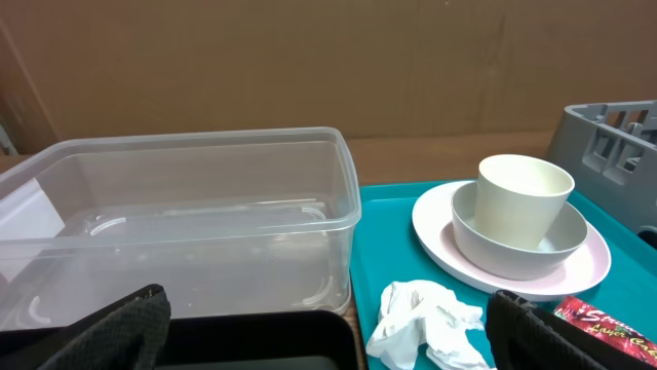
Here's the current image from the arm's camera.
<question>Would sliding the tissue @ (423, 315) leftward in the image start closing the horizontal gap to the cup @ (526, 186)?</question>
<answer>no</answer>
<question>If the cup @ (526, 186) tows the tissue @ (423, 315) behind it, which way is the pair heading in the image, left or right?</question>
<answer>right</answer>
